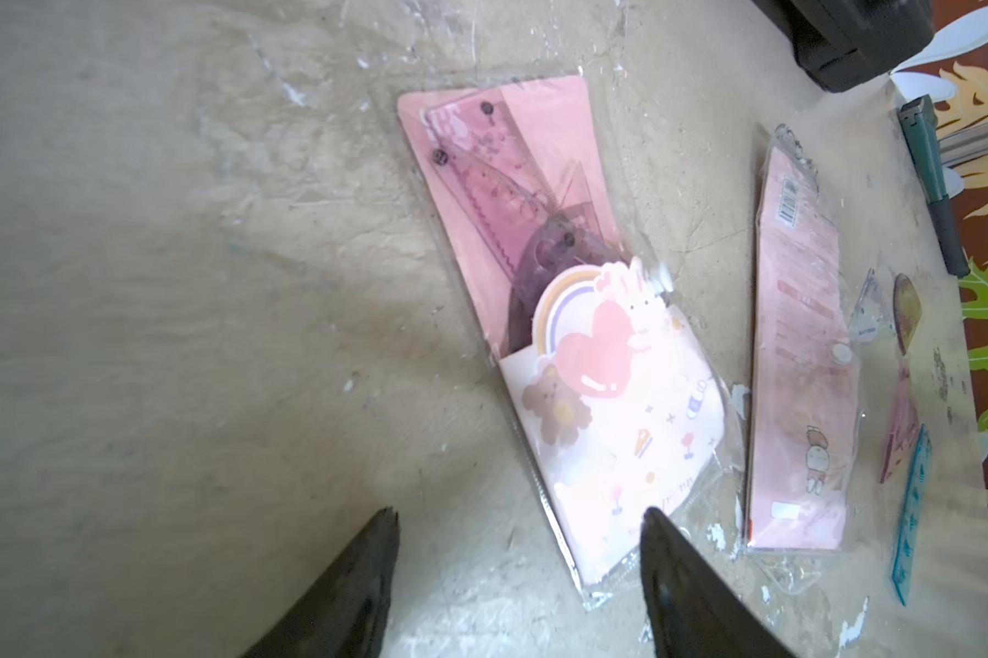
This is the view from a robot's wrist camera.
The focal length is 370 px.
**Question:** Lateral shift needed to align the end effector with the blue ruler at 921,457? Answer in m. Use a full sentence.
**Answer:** The left/right displacement of the blue ruler at 921,457 relative to the tool tip is 0.369 metres right.

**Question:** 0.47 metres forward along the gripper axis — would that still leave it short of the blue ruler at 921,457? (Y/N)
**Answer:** N

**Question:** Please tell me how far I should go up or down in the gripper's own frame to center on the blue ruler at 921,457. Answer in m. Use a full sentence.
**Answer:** The up/down move of the end effector in its own frame that lines it up with the blue ruler at 921,457 is 0.170 metres down.

